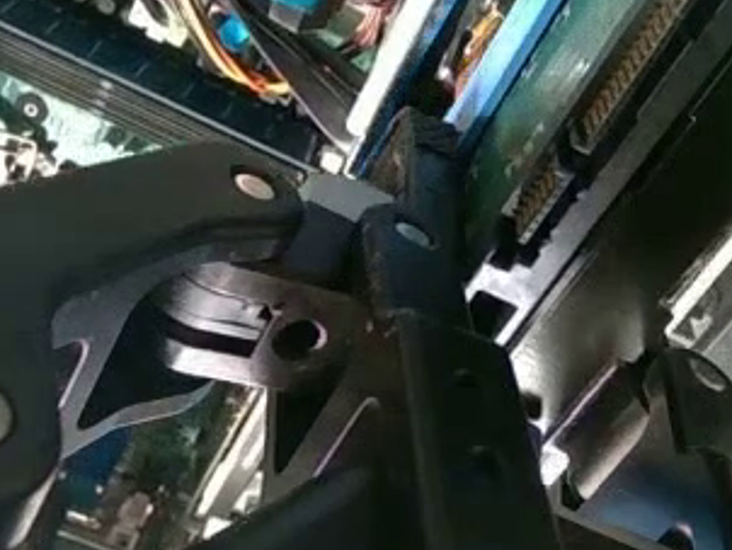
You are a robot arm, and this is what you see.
Which is more close to camera, point (643, 185) or point (187, 434)? Tell me briefly.
=> That's point (643, 185).
Is point (633, 182) more than 0.06 meters from where the picture was taken? Reply YES or NO.
=> YES
Measure the straight-line distance from point (643, 185) to point (187, 434). Report lengths in m. Tell me briefly.
=> My estimate is 0.357 meters.
How far back from the lens is point (90, 296)? Report lengths in m. Tell me briefly.
=> Point (90, 296) sits about 0.087 meters away.
Can you tell how far point (350, 250) is from the camera? Report lengths in m. Tell me briefly.
=> Approximately 0.117 meters.
Are the camera and point (15, 224) separated by more than 0.19 meters? Reply YES or NO.
=> NO
Could you estimate how far point (37, 308) is from the camera? Report lengths in m. Tell me briefly.
=> Maybe 0.081 meters.
